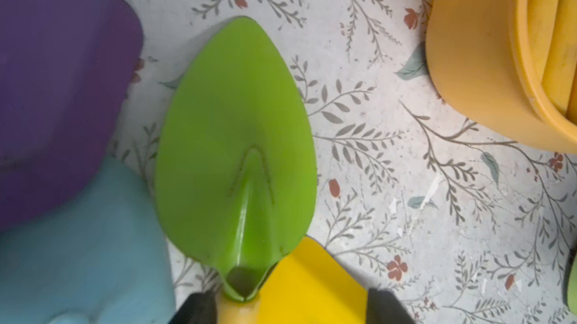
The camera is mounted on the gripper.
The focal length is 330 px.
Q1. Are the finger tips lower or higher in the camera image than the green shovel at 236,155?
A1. In the camera image, the finger tips appear lower than the green shovel at 236,155.

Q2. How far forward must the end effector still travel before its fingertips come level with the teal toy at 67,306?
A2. Roughly 1.2 cm.

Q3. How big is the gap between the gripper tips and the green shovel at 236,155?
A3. I'd put it at 5.6 cm.

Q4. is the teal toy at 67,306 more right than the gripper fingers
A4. no

